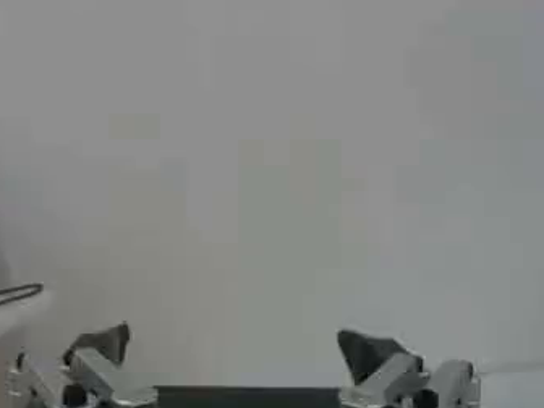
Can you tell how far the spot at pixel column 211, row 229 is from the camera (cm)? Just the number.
73.7

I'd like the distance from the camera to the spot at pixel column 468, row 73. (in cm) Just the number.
68.3

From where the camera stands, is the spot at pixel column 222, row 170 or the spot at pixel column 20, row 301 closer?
spot at pixel column 20, row 301

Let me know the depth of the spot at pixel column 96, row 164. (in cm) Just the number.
74.9

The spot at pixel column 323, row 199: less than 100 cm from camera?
yep

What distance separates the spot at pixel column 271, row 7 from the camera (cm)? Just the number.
70.6

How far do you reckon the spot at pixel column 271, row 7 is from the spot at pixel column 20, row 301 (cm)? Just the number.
49.1

